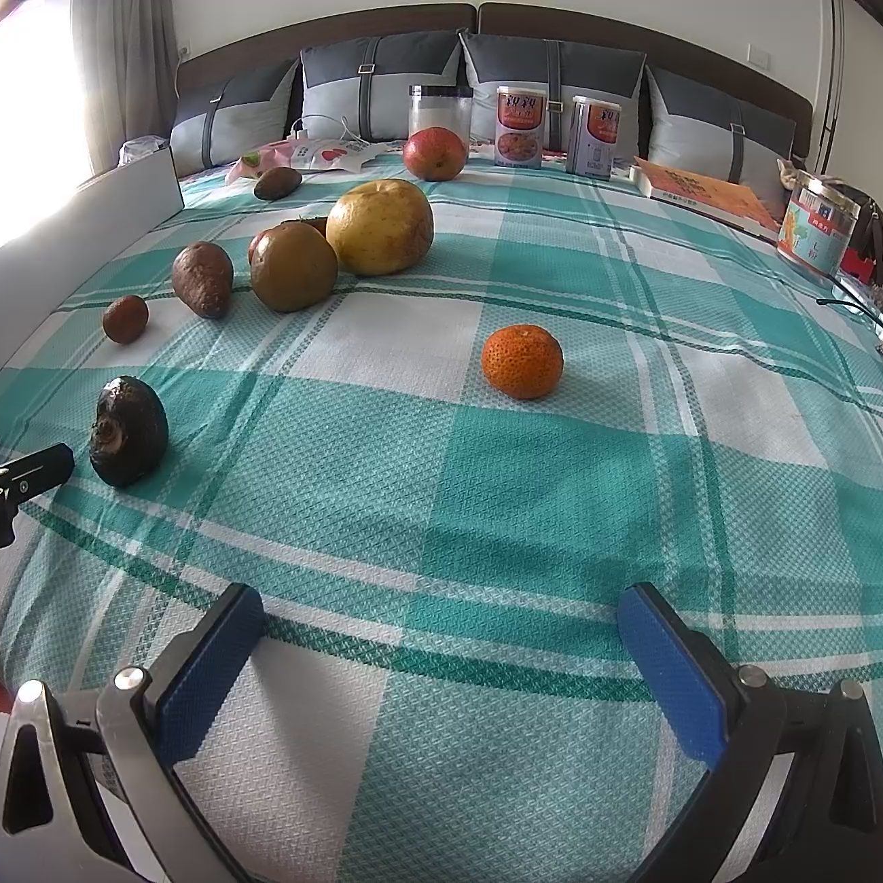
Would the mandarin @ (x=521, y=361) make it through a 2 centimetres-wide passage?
No.

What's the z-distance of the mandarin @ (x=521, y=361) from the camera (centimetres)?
14.5 centimetres.

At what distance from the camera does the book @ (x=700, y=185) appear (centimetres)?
40.2 centimetres.

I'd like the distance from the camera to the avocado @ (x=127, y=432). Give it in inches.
4.9 inches.

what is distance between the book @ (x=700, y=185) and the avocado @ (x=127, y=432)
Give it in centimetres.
68.2 centimetres.

